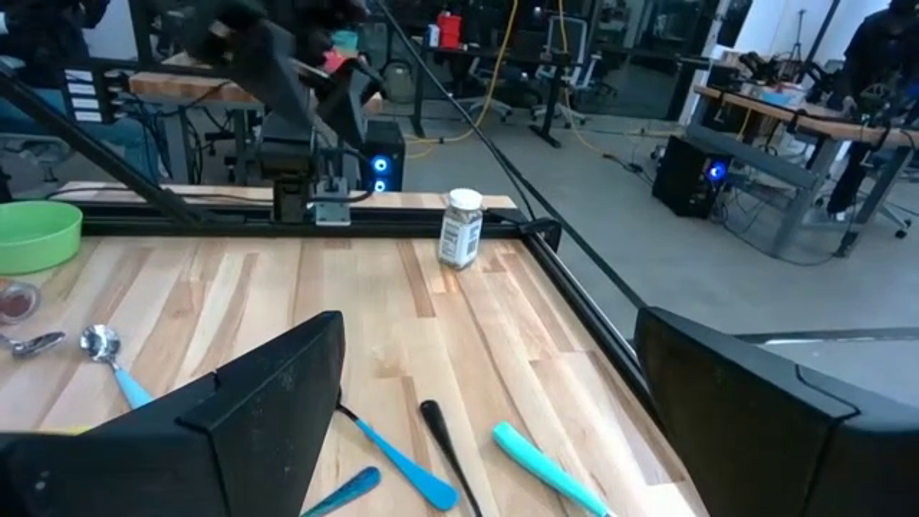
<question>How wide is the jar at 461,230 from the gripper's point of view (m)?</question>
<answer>0.052 m</answer>
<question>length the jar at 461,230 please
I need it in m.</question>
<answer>0.110 m</answer>
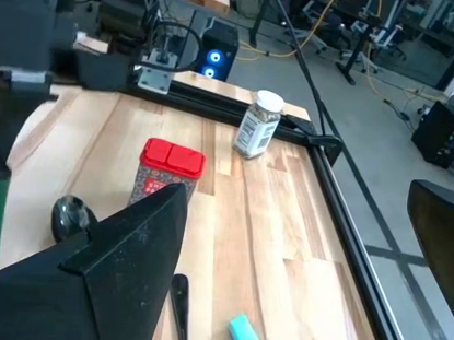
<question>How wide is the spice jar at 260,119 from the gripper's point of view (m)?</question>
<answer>0.052 m</answer>
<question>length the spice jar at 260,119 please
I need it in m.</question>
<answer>0.112 m</answer>
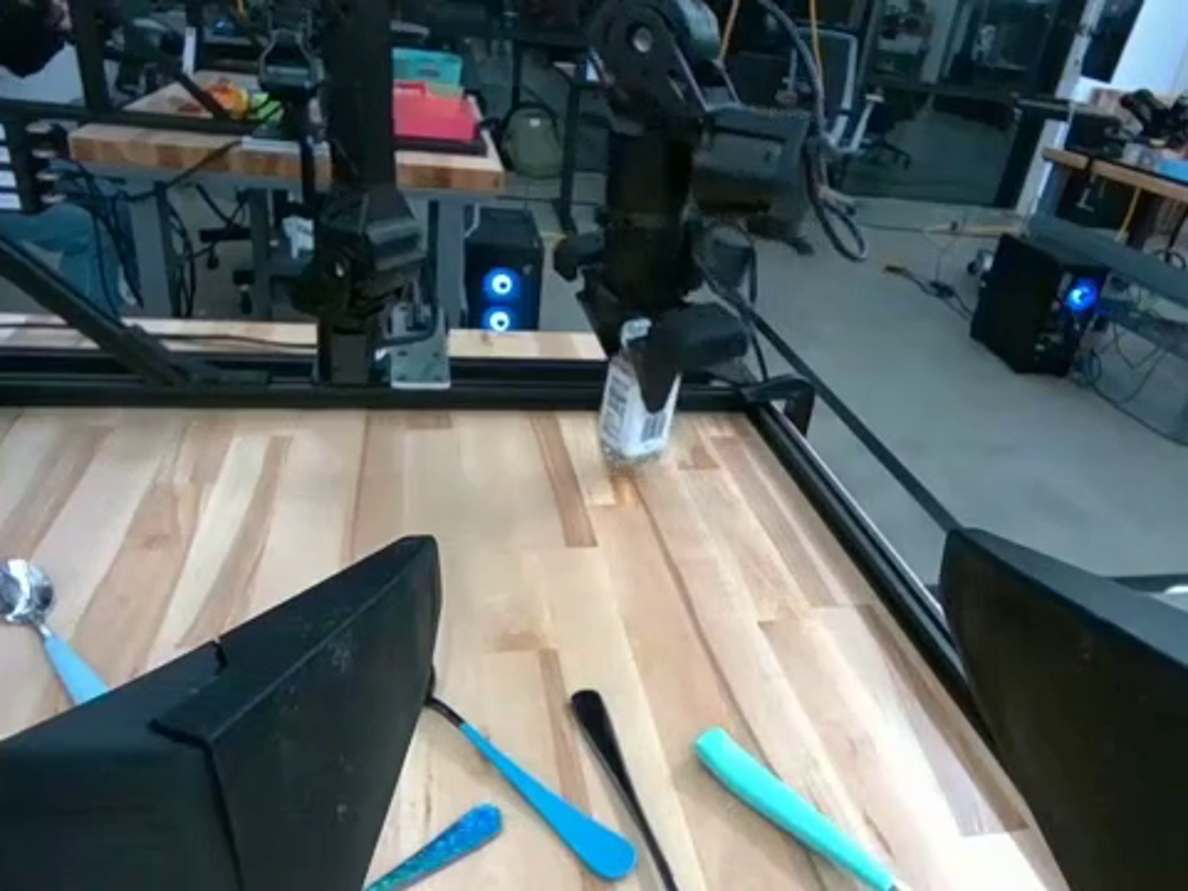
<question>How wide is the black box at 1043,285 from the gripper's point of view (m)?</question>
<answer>0.465 m</answer>
